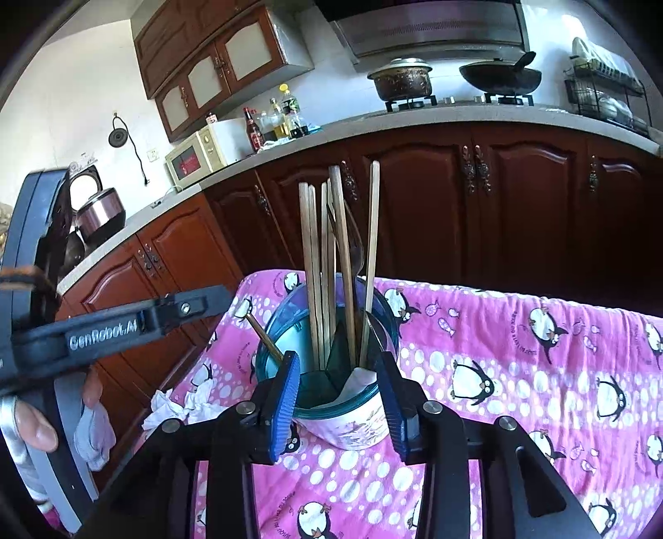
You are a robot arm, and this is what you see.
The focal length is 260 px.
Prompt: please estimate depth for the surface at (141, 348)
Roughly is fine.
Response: 0.88 m.

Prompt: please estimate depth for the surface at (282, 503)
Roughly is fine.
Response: 0.19 m.

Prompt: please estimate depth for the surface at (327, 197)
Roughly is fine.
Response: 0.21 m.

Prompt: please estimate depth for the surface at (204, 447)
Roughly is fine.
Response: 0.07 m.

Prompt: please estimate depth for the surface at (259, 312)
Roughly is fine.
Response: 0.42 m.

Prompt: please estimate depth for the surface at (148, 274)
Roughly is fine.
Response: 0.89 m.

